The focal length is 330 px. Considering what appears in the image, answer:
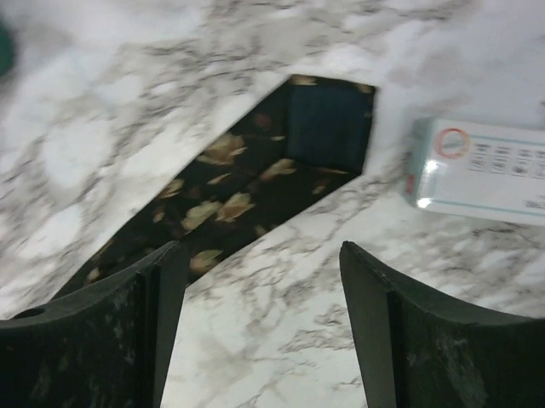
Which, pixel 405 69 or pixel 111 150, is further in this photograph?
pixel 111 150

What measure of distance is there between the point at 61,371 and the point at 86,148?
0.728 ft

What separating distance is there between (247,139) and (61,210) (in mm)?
162

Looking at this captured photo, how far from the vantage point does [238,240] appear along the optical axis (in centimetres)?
24.9

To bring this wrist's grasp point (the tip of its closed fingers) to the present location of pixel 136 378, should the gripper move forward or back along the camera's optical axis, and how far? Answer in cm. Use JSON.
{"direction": "back", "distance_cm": 5.3}

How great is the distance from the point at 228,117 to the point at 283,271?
12.2 centimetres

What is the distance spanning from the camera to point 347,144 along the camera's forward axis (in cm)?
22.8

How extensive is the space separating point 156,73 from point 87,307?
7.62 inches

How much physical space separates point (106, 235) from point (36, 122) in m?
0.097

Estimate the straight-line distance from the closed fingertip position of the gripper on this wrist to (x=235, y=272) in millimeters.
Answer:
121

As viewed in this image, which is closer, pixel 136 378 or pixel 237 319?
pixel 136 378

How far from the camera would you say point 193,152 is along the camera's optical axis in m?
0.240

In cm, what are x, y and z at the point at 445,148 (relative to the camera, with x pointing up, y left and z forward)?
(3.4, -9.9, 19.2)

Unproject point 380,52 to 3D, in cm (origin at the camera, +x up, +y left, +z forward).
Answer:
(9.9, -6.7, 21.2)

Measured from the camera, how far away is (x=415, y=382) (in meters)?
0.070

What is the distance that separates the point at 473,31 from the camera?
0.204 meters

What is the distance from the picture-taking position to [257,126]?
0.224 metres

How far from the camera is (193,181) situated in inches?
9.29

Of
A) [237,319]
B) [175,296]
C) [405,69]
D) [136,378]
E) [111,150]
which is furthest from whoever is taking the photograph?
[237,319]

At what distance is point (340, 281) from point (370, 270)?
15.8 centimetres

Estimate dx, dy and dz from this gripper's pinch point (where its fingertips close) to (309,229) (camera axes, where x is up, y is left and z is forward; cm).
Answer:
(0.3, -3.1, 9.8)

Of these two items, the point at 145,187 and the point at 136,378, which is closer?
the point at 136,378

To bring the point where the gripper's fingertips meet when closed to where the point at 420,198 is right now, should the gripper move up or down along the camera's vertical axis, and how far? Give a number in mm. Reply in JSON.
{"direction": "up", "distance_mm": 24}

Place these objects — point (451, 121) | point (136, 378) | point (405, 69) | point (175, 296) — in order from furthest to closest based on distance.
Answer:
1. point (405, 69)
2. point (451, 121)
3. point (175, 296)
4. point (136, 378)

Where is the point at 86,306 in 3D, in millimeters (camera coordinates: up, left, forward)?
(-24, 45, 78)

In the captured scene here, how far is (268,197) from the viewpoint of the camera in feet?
0.778

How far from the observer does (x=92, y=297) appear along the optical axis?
85 mm
